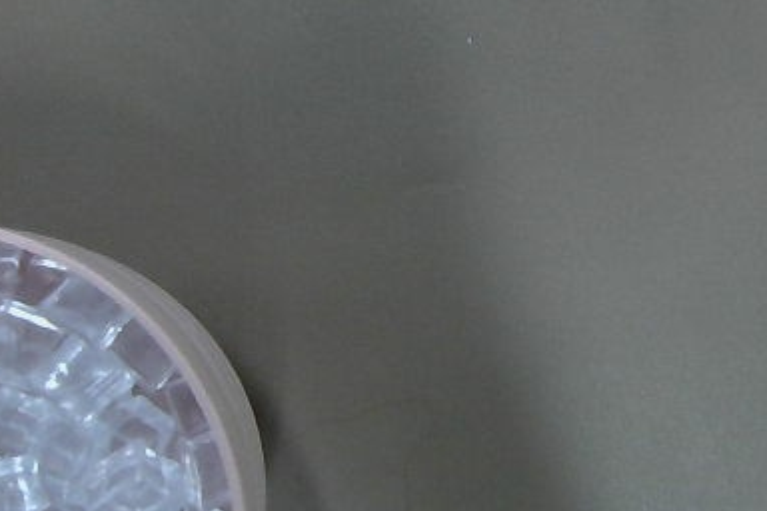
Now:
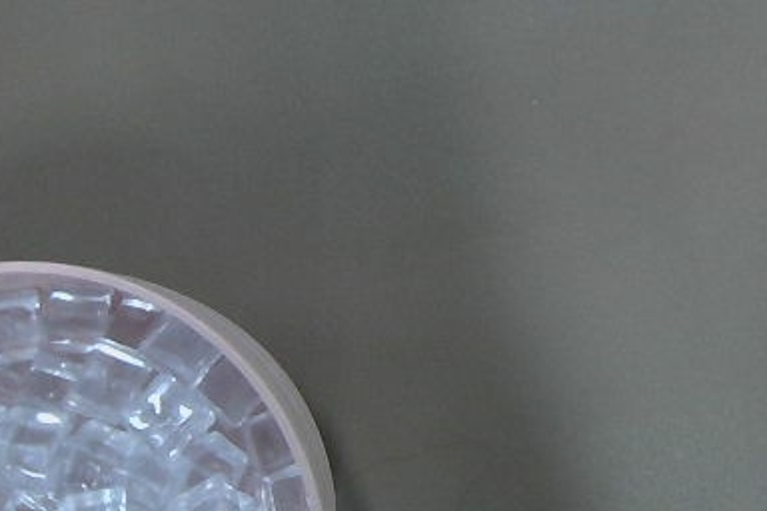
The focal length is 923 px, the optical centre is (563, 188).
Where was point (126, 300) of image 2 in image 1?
[36, 260]
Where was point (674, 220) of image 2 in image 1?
[622, 161]
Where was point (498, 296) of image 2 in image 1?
[438, 247]
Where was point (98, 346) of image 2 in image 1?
[7, 309]
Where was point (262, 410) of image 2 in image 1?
[178, 372]
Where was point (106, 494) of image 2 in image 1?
[17, 462]
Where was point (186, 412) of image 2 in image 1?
[101, 375]
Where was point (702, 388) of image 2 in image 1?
[655, 337]
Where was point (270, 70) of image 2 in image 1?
[188, 13]
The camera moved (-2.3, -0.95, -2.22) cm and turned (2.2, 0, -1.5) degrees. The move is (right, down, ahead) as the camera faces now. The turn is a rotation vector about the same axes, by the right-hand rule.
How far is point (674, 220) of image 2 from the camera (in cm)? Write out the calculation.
Same point in image 1: (622, 161)
Lens distortion: small
Corrected for the turn = (622, 161) rotated by (-2.2, 0, 1.5) degrees = (622, 198)
Disparity in x = 622 - 674 = -52 px
Pixels from centre = 622 - 563 = 59 px
Depth = (focal length · move right - pixels from centre · move ahead) / disparity = (923 · (-2.3) - 59 · (-2.22)) / (-52) = (-2122.9 - (-130.98)) / (-52) = -1991.92 / (-52) = 38.3 cm
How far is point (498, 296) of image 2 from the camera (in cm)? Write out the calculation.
Same point in image 1: (438, 247)
Lens distortion: small
Corrected for the turn = (438, 247) rotated by (-2.2, 0, 1.5) degrees = (436, 279)
Disparity in x = 436 - 498 = -62 px
Pixels from centre = 436 - 563 = -127 px
Depth = (focal length · move right - pixels from centre · move ahead) / disparity = (923 · (-2.3) - (-127) · (-2.22)) / (-62) = (-2122.9 - 281.94) / (-62) = -2404.84 / (-62) = 38.8 cm
